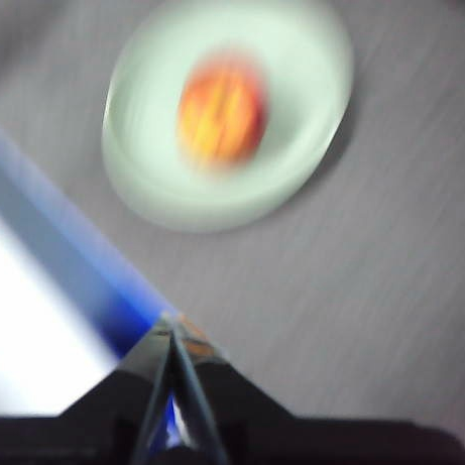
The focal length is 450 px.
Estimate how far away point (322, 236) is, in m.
0.346
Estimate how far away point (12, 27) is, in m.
0.503
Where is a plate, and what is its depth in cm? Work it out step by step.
Pixel: (146, 171)
Edges: (103, 116), (343, 116)
Apparent size = 343 − 103 = 240 px
Real size ≈ 21.0 cm
Depth = focal length × real size ÷ apparent size = 450 × 21.0 ÷ 240 = 39.4 cm
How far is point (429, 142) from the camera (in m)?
0.351
